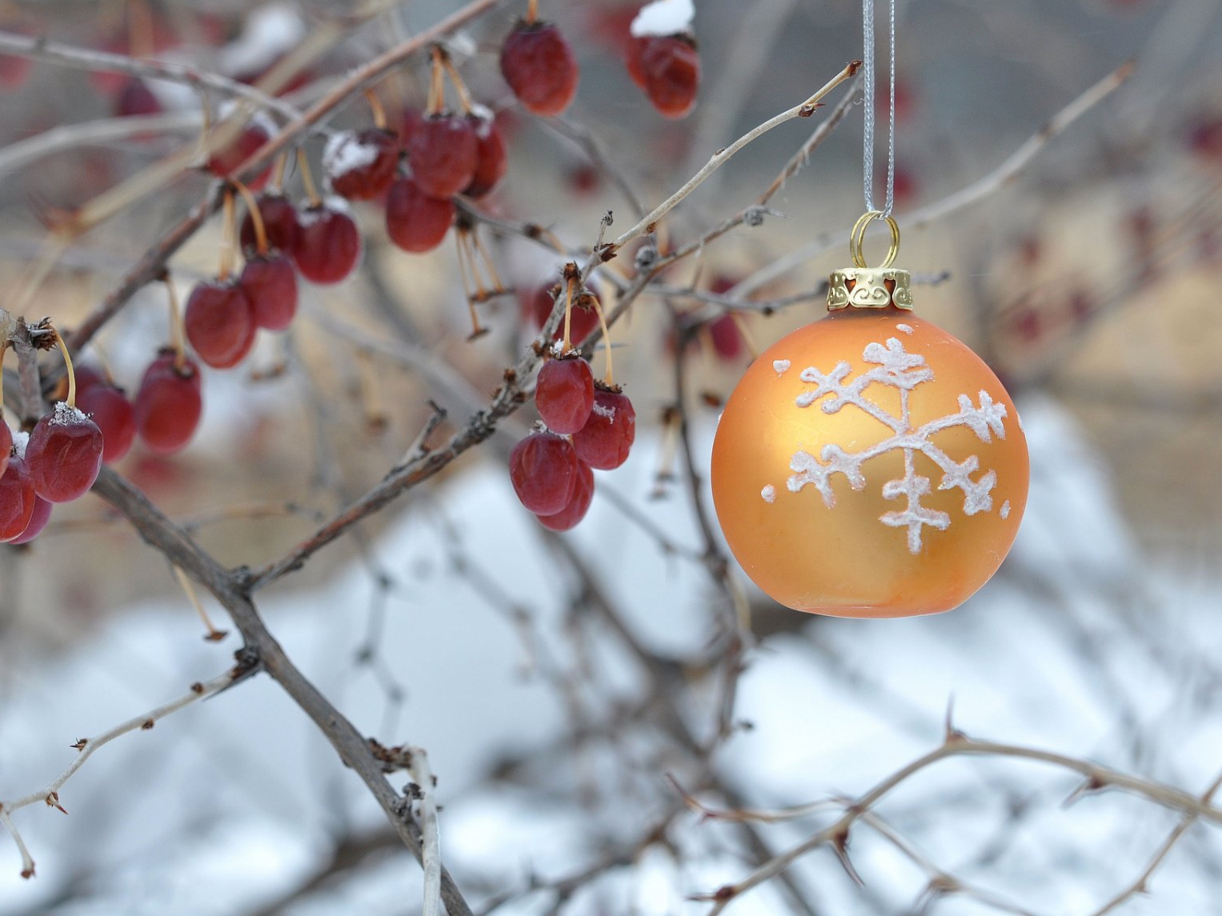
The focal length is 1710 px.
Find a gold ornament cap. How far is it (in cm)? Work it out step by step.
Location: (867, 278)
Endpoints: (859, 306), (889, 214)
Span in pixels = √((889 - 859)² + (306 - 214)²) = 97 px
Real span ≈ 1.2 cm
Distance = focal length · real span / span in pixels = 1710 · 1.2 / 97 = 21.2 cm
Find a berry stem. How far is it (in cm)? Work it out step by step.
Location: (603, 336)
Endpoints: (589, 290), (615, 386)
Span in pixels = √((615 - 589)² + (386 - 290)²) = 99 px
Real span ≈ 1.2 cm
Distance = focal length · real span / span in pixels = 1710 · 1.2 / 99 = 20.7 cm
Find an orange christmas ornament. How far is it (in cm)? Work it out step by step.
Location: (869, 457)
Endpoints: (869, 214), (872, 617)
Span in pixels = √((872 - 869)² + (617 - 214)²) = 403 px
Real span ≈ 4.9 cm
Distance = focal length · real span / span in pixels = 1710 · 4.9 / 403 = 20.8 cm
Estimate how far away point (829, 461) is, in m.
0.204
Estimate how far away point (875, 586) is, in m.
0.205
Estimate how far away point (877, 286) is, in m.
0.217
